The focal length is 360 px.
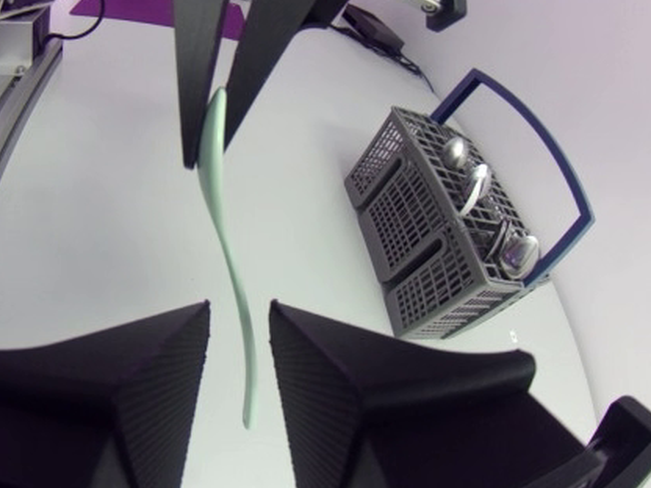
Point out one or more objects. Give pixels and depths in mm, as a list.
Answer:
- pale green utensil [213, 169]: 87 mm

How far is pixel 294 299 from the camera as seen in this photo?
308mm

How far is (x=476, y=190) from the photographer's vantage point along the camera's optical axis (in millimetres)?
277

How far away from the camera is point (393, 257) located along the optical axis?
0.354 m

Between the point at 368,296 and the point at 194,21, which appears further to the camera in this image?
the point at 368,296

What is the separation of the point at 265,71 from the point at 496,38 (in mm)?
935

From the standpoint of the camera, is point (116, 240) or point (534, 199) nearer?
point (116, 240)

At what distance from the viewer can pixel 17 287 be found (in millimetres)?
184

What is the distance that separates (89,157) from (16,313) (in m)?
0.171

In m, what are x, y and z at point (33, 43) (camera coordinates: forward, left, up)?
(0.233, 0.295, 0.214)

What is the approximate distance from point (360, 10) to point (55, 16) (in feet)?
3.218

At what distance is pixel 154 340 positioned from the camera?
0.060m

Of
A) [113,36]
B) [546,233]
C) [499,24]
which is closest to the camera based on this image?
[113,36]

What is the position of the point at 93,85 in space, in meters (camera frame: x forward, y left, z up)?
(0.330, 0.273, 0.193)

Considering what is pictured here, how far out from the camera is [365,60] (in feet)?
2.690

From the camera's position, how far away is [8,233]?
0.644 feet

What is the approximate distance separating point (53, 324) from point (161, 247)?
0.110 meters

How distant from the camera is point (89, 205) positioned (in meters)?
0.252
